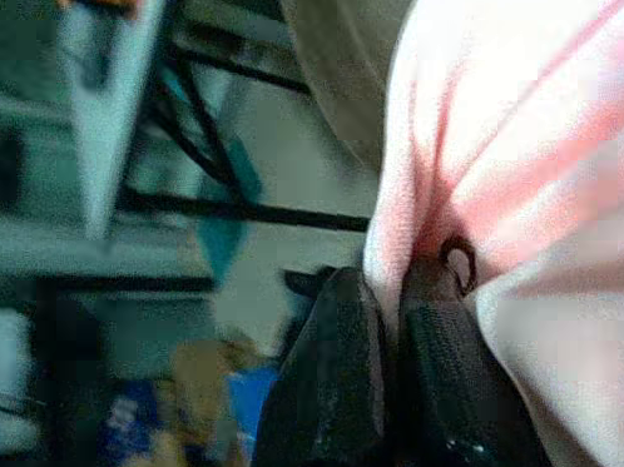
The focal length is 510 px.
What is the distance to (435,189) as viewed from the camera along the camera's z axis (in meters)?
0.092

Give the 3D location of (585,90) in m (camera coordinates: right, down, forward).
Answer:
(0.044, -0.023, 0.081)

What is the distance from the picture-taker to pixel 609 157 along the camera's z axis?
3.03 inches

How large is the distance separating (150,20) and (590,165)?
2.122 feet

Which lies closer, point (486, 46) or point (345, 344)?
point (345, 344)

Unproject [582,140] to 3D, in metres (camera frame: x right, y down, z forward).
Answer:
(0.043, -0.015, 0.080)

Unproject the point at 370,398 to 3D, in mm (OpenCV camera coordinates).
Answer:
(7, 20, 60)

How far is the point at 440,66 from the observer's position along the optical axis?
3.57 inches

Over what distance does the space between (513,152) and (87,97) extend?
964 millimetres

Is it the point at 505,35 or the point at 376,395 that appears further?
the point at 505,35

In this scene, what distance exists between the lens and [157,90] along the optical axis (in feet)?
2.329

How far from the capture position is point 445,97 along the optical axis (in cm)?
9.1

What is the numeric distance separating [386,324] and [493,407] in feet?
0.074

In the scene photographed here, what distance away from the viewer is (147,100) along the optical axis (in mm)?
714

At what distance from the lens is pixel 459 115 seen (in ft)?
0.300

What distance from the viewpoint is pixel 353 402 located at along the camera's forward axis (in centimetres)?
6.0

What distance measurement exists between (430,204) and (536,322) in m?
0.033

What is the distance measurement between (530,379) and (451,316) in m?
0.014

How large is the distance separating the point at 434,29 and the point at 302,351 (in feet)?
0.196

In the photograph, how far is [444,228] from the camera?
93 millimetres

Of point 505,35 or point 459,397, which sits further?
point 505,35
